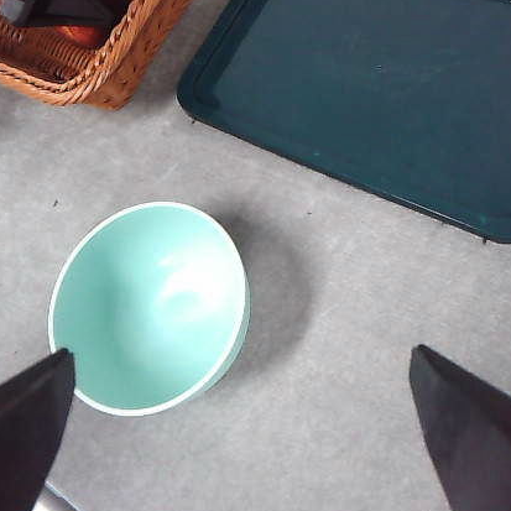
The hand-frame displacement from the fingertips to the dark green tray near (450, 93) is 130 mm to the right, 26 mm up and 253 mm forward.
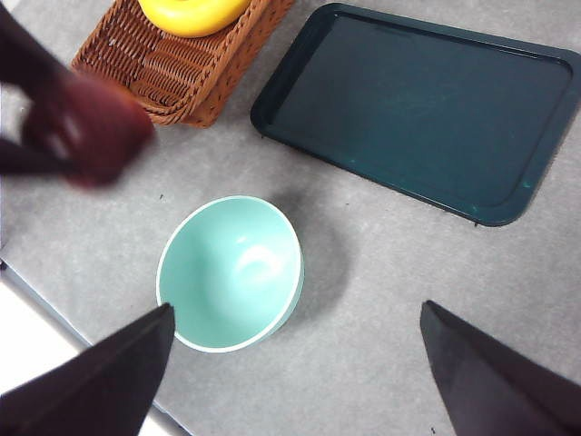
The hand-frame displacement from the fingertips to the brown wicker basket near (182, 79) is 130 mm to the left, 49 mm up and 388 mm forward.
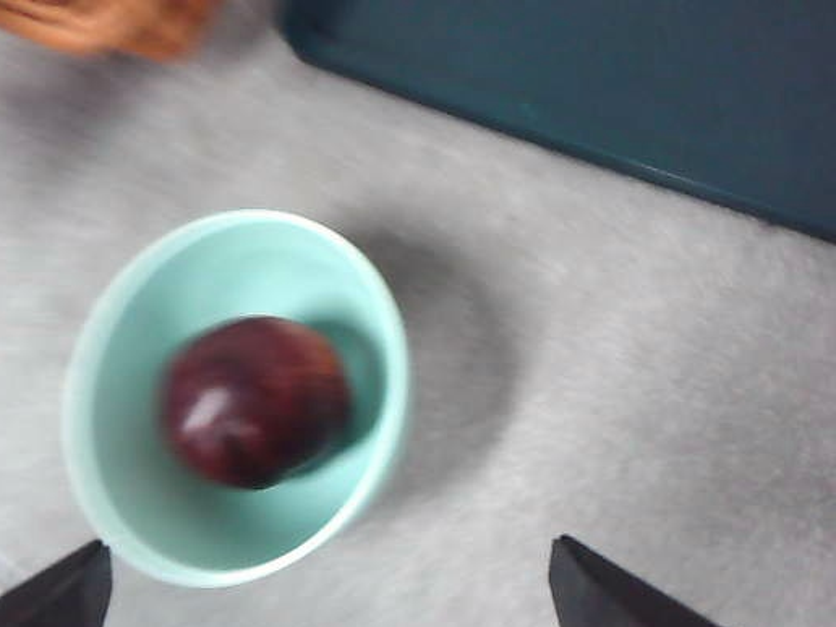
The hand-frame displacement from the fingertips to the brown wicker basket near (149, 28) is 76 mm to the left, 101 mm up and 239 mm forward.
